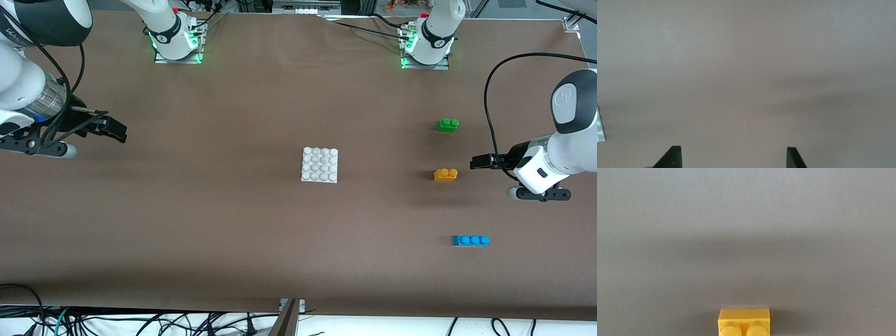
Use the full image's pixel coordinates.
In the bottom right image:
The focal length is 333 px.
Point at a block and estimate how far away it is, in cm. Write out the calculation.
Pixel: (744, 326)
Edges: (718, 327), (770, 327)
Apparent size = 770 − 718 = 52 px
Physical size ≈ 6.2 cm
Distance = focal length × physical size / apparent size = 333 × 6.2 / 52 = 39.7 cm
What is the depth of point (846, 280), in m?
0.434
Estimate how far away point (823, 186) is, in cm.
39.4
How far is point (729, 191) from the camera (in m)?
0.386
